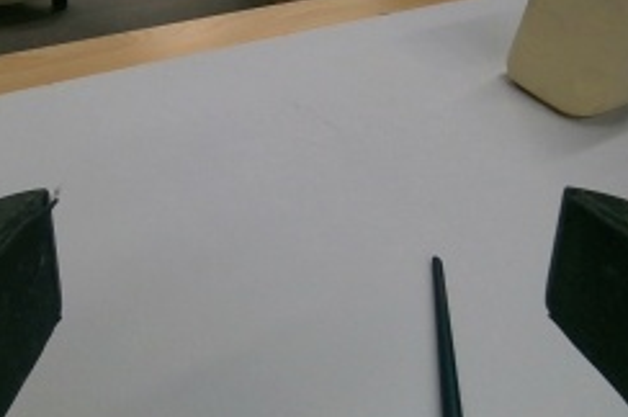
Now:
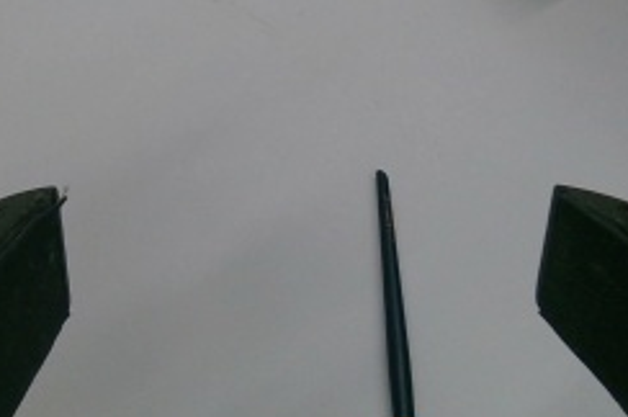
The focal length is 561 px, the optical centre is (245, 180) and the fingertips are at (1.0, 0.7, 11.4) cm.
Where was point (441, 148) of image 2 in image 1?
[489, 247]
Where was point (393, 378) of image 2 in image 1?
out of view
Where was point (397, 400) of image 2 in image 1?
out of view
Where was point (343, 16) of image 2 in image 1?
[402, 134]
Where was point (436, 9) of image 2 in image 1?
[483, 139]
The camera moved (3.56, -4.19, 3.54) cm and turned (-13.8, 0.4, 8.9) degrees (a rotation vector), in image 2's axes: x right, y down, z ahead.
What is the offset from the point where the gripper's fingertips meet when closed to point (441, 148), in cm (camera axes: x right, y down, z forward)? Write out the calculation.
Match in image 1: (489, 247)
Lens distortion: small
Without the rotation = (489, 247) rotated by (13.8, -0.4, -8.9) degrees = (483, 73)
Parallax in y = 73 - 148 = -75 px
Pixels from centre = 73 - 180 = -107 px
Depth = (focal length × move down - pixels from centre × move ahead) / parallax = (561 × (-4.19) - (-107) × 3.54) / (-75) = (-2350.59 - (-378.78)) / (-75) = -1971.81 / (-75) = 26.3 cm
Right of the camera = (x - centre x) × depth / focal length = (441 - 245) × 26.3 / 561 = 9.2 cm
Down from the camera = (y - centre y) × depth / focal length = (148 - 180) × 26.3 / 561 = -1.5 cm
From the fingertips = (right, down, depth) - fingertips = (9.2, -1.5, 26.3) - (1.0, 0.7, 11.4) = (8.2, -2.2, 14.9) cm
Between the fingers? no
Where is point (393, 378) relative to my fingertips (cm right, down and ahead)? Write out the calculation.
Match in image 1: out of view, so can't triangulate
Depth ≈ 20.6 cm
Right of the camera = (x - centre x) × depth / focal length = (393 - 245) × 20.6 / 561 = 5.4 cm
Down from the camera = (y - centre y) × depth / focal length = (378 - 180) × 20.6 / 561 = 7.3 cm
From the fingertips = (right, down, depth) - fingertips = (5.4, 7.3, 20.6) - (1.0, 0.7, 11.4) = (4.4, 6.6, 9.2) cm
Between the fingers? no
